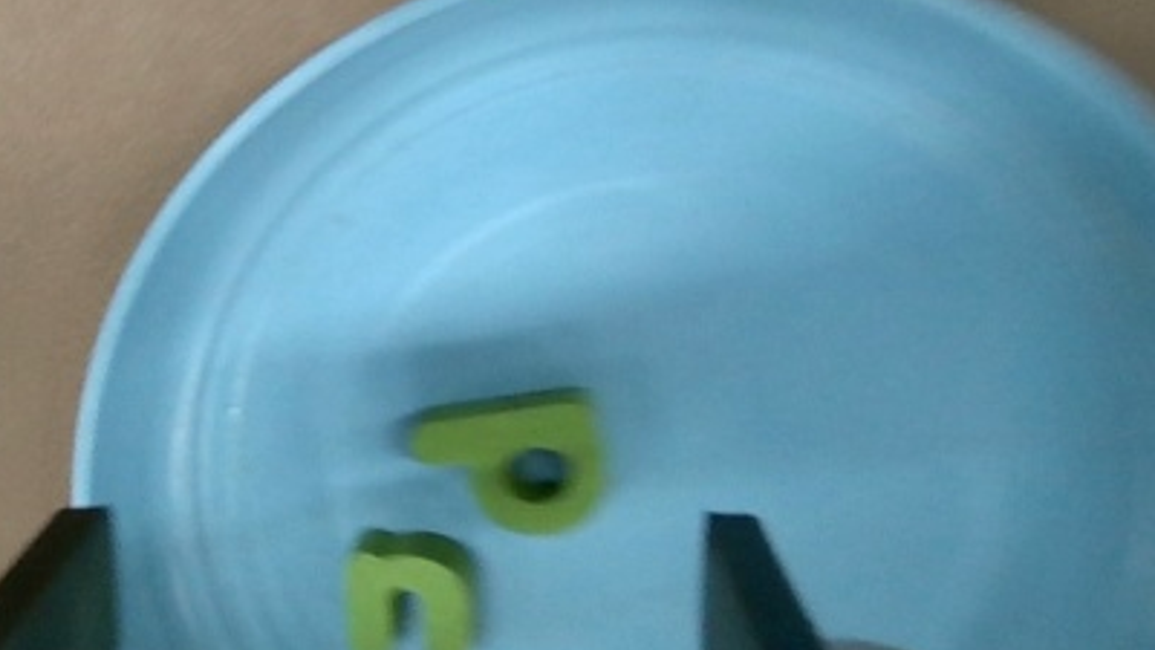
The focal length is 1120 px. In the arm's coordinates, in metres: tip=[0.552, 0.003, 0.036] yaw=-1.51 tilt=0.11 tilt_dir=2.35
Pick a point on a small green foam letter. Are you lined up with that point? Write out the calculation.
Small green foam letter: pixel (399, 567)
Where the gripper would land: (439, 468)
Error right in the picture ≈ -0.007 m
Error up in the picture ≈ -0.016 m
Picture right, in the arm's axes = (cos(yaw), sin(yaw)) = (cos(-1.51), sin(-1.51)) = (0.061, -0.998)
Picture up, in the arm's axes = (-sin(yaw), cos(yaw)) = (0.998, 0.061)
Move = error right × picture right + error up × picture up = -0.007 × (0.061, -0.998) + (-0.016) × (0.998, 0.061) = (-0.016, 0.006) m
Target = tip + move = (0.552, 0.003) + (-0.016, 0.006) = (0.536, 0.009) m
Length of the move = √((-0.016)² + 0.006²) = 0.017 m
Lined up (within 0.02 m)? 0.017 < 0.02, so yes
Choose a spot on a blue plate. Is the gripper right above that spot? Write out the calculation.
Blue plate: pixel (893, 287)
Where the gripper would land: (439, 468)
Error right in the picture ≈ 0.078 m
Error up in the picture ≈ 0.034 m
Picture right, in the arm's axes = (cos(yaw), sin(yaw)) = (cos(-1.51), sin(-1.51)) = (0.061, -0.998)
Picture up, in the arm's axes = (-sin(yaw), cos(yaw)) = (0.998, 0.061)
Move = error right × picture right + error up × picture up = 0.078 × (0.061, -0.998) + 0.034 × (0.998, 0.061) = (0.039, -0.076) m
Target = tip + move = (0.552, 0.003) + (0.039, -0.076) = (0.591, -0.073) m
Length of the move = √(0.039² + (-0.076)²) = 0.085 m
Lined up (within 0.02 m)? 0.085 ≥ 0.02, so no
